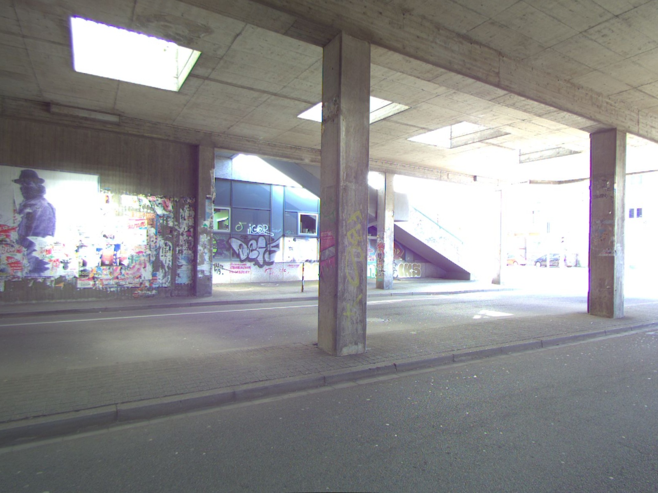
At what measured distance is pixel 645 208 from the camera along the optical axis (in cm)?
4139

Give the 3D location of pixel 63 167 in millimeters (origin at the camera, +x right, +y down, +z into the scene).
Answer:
(-6928, -1987, 10750)

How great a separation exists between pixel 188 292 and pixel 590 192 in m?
11.0

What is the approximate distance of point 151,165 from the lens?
11848 millimetres

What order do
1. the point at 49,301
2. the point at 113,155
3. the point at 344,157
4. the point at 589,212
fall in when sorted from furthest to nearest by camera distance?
the point at 113,155 → the point at 49,301 → the point at 589,212 → the point at 344,157

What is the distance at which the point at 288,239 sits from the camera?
17.9 meters

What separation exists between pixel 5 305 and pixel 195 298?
4.26 m

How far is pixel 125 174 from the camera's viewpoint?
1150 centimetres

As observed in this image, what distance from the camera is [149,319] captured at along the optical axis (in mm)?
8406

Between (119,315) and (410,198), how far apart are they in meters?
15.8

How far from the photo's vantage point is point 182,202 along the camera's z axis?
12.2 meters

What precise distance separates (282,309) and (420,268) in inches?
529

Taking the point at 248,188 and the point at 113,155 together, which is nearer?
the point at 113,155

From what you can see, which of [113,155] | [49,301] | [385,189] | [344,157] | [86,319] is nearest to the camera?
[344,157]

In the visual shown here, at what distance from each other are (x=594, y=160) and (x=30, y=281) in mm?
13978

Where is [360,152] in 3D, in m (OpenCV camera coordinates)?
(0.42, -1.21, 5.40)

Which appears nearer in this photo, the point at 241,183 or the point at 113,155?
the point at 113,155

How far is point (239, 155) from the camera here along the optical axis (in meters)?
16.6

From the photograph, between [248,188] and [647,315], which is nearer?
[647,315]

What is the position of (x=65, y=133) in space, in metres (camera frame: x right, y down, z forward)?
(-6.92, -2.86, 10.80)

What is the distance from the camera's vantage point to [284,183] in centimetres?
1772

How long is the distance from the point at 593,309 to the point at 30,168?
14.0 m

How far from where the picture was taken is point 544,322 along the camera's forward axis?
302 inches
